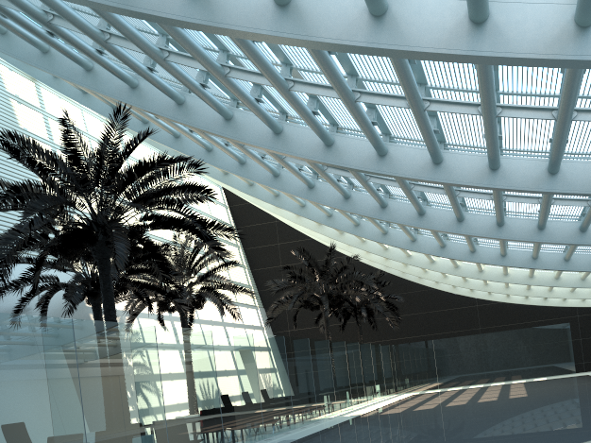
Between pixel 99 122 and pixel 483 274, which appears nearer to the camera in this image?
pixel 483 274

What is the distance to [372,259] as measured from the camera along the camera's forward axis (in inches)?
1530

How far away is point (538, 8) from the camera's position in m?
7.85

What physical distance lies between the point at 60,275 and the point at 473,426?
586 inches

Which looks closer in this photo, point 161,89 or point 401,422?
point 161,89

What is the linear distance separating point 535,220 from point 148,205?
9628 mm

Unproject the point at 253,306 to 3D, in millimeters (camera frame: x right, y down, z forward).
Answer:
(-2281, 4626, 44860)

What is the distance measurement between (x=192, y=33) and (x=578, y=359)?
35.4m

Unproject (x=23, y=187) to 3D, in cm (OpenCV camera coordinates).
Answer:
(-460, -52, 1462)

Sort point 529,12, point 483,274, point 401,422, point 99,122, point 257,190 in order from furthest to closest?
point 99,122 > point 483,274 > point 257,190 > point 401,422 > point 529,12

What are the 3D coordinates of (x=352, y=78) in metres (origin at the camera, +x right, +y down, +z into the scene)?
(0.79, -1.89, 11.59)

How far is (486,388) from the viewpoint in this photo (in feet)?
121

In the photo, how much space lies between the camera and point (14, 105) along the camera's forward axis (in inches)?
1113

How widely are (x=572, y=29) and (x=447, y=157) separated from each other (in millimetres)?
6376

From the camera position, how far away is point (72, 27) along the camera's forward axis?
1287cm

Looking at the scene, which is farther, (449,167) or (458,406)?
(458,406)

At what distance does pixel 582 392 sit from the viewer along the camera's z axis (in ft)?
79.3

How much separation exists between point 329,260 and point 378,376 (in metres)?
7.34

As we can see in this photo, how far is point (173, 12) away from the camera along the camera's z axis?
8.81m

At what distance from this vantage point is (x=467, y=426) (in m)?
16.7

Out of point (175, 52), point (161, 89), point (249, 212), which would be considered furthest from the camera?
point (249, 212)

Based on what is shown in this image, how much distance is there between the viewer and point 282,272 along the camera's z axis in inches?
1842

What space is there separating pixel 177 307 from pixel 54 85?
817 centimetres
